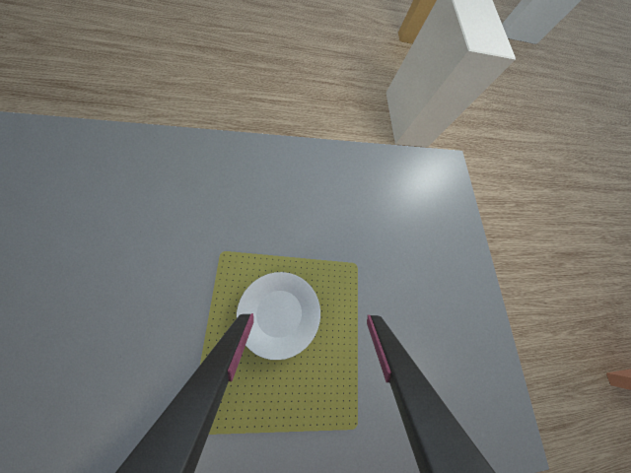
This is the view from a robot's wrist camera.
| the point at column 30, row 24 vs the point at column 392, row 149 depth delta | 61 cm |
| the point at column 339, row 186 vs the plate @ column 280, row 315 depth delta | 11 cm |
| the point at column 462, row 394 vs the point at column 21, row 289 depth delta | 8 cm |
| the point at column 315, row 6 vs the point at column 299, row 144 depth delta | 112 cm |
